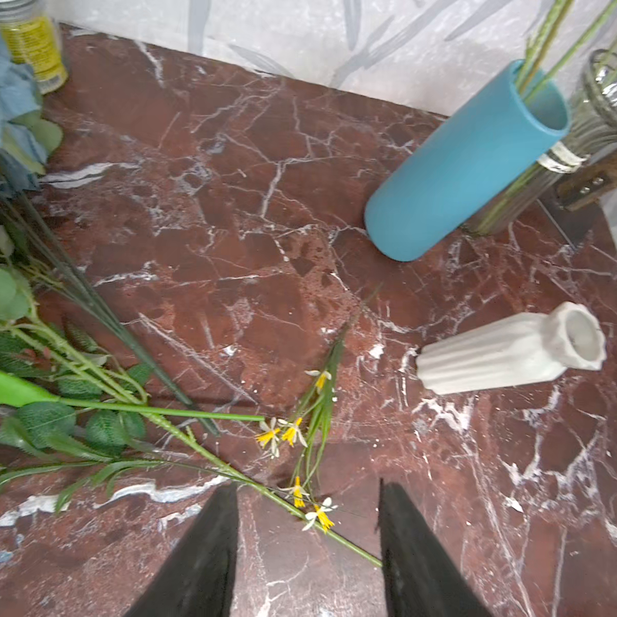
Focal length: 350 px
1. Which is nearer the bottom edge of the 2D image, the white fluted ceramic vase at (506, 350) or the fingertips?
The fingertips.
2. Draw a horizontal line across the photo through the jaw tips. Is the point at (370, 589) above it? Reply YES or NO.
NO.
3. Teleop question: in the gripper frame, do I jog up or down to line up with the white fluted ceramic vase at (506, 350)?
Down.
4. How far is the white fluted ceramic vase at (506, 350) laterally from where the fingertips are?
Right 17.7 centimeters.
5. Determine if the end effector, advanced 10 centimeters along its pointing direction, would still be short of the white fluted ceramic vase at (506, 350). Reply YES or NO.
YES.
